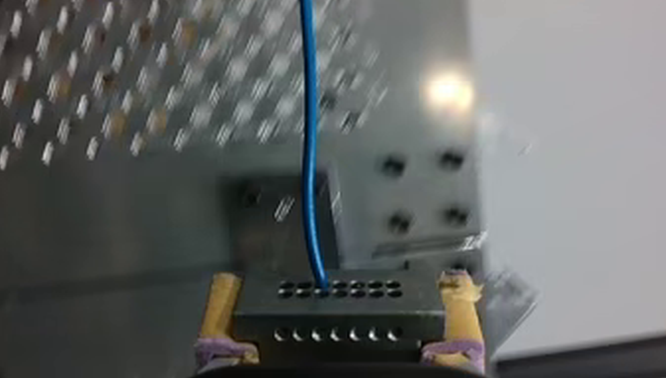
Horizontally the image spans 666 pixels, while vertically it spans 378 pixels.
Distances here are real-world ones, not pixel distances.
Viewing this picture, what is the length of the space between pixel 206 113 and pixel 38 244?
10.0cm

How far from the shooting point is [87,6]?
0.27 meters

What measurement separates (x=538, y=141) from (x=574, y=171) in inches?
1.02

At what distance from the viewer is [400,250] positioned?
30.1cm

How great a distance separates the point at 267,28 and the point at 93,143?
0.10 meters

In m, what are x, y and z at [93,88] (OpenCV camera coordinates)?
(-0.109, -0.046, 0.274)

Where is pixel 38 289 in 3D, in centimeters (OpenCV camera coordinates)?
(-13.9, 4.8, 28.2)

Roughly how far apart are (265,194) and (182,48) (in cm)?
7.7

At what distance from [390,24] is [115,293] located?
0.602 feet

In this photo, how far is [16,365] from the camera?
285 millimetres

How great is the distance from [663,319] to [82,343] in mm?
311

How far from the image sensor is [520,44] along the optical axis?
29.6 cm

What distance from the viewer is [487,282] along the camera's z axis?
12.30 inches

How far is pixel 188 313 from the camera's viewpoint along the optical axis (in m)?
0.29

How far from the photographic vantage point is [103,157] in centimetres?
27.9

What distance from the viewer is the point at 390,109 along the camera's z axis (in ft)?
0.95

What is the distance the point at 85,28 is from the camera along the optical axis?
0.885 feet

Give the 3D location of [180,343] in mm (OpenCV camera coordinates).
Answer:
(-75, 76, 292)
